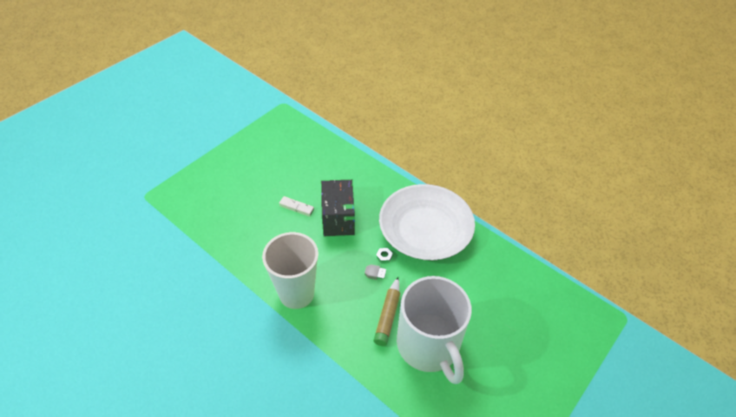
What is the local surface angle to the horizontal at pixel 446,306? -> ~90 degrees.
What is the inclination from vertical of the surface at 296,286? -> ~6 degrees.
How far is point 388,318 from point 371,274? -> ~7.7 cm.
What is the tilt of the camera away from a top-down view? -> ~39 degrees.
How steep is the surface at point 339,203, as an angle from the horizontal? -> ~0 degrees.
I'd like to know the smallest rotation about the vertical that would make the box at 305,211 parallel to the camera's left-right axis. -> ~23 degrees.
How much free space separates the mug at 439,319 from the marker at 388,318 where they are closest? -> ~0.9 cm.
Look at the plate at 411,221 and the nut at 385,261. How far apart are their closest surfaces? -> ~1.2 cm.
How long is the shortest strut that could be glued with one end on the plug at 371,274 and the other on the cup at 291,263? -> ~7.3 cm.
